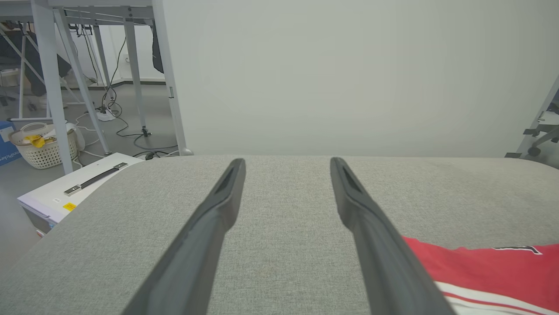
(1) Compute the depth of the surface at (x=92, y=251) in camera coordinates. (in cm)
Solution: 23.6cm.
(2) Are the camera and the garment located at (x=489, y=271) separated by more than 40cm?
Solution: No.
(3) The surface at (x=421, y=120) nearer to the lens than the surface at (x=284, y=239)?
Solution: No.
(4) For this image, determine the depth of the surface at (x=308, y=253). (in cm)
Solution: 24.0cm.
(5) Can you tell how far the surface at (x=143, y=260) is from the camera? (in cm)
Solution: 22.7cm.
